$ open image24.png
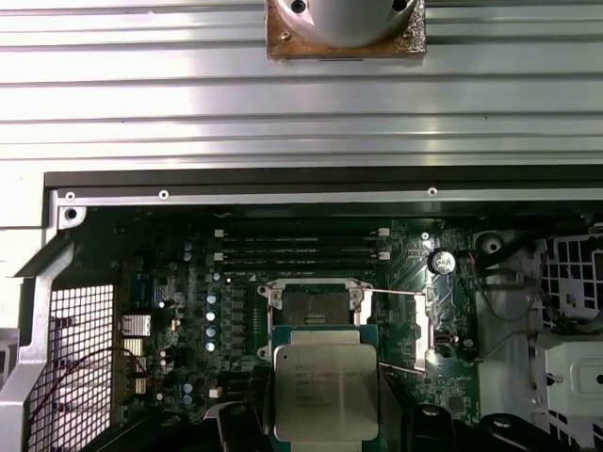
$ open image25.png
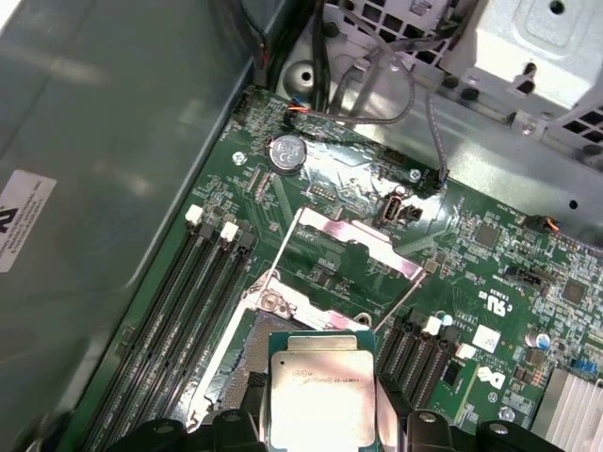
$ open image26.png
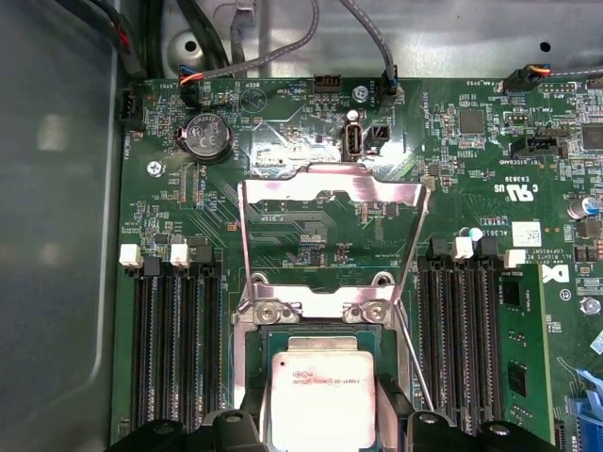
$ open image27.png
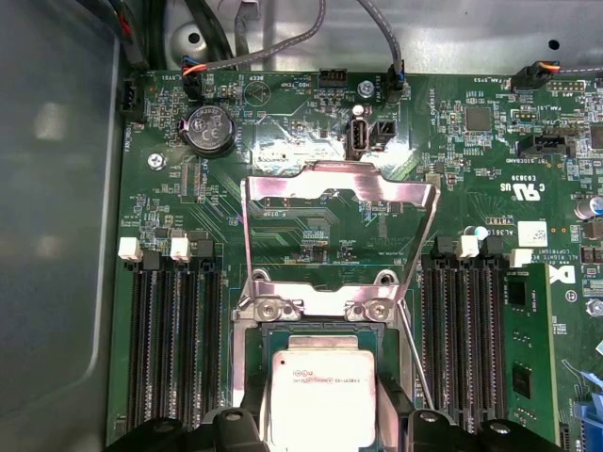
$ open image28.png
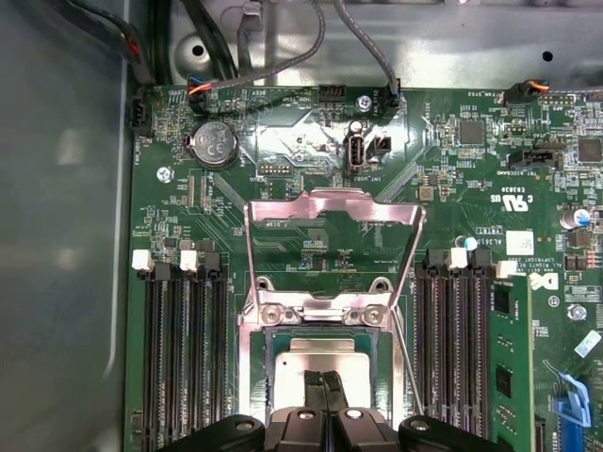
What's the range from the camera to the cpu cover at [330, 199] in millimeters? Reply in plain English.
120 millimeters.
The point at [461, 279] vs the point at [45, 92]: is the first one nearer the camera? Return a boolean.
false
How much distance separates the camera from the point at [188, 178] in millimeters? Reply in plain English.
177 millimeters or so.
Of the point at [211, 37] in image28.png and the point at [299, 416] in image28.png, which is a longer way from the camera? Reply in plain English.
The point at [211, 37] in image28.png sits farther back.
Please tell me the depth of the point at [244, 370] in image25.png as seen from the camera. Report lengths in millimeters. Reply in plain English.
About 198 millimeters.
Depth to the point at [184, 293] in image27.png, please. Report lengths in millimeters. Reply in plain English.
Around 159 millimeters.
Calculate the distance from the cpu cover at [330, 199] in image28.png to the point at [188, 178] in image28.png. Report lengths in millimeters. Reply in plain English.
I'd say 86 millimeters.
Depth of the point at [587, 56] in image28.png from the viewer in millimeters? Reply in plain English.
Roughly 196 millimeters.
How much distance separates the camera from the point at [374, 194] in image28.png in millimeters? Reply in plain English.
It's about 177 millimeters away.
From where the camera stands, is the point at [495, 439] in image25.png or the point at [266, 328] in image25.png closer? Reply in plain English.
The nearer one is the point at [495, 439] in image25.png.
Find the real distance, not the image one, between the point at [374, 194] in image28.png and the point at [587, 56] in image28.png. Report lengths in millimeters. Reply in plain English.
About 140 millimeters, straight-line.
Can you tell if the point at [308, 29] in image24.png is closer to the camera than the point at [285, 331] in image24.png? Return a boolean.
false
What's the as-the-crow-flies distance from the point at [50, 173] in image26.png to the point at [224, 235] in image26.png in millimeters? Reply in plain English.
They're about 69 millimeters apart.
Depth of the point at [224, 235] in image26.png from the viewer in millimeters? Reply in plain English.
Estimated at 167 millimeters.
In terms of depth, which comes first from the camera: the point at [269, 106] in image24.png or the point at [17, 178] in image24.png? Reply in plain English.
That's the point at [17, 178] in image24.png.
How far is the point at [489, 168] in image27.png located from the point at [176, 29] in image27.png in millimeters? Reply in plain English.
About 170 millimeters, straight-line.
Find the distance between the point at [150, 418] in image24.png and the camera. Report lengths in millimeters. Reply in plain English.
The camera is 102 millimeters from the point at [150, 418] in image24.png.
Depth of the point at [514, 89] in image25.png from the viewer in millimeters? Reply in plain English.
The camera is 139 millimeters from the point at [514, 89] in image25.png.
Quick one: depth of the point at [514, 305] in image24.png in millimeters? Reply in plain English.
Its depth is about 343 millimeters.
